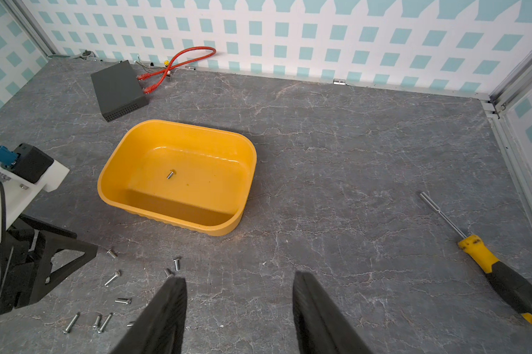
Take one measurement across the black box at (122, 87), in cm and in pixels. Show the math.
Real span ≈ 10.2 cm
Edges: (97, 99), (138, 81)
Span in the image = √((138 - 97)² + (99 - 81)²) = 45 px
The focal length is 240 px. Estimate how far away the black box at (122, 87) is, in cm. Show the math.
Depth = focal length × real span / span in the image = 240 × 10.2 / 45 = 54.4 cm
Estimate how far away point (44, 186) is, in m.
0.26
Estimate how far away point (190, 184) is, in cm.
43.9
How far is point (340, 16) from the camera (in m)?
0.49
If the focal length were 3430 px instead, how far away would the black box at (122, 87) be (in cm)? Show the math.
Depth = focal length × real span / span in the image = 3430 × 10.2 / 45 = 777.5 cm
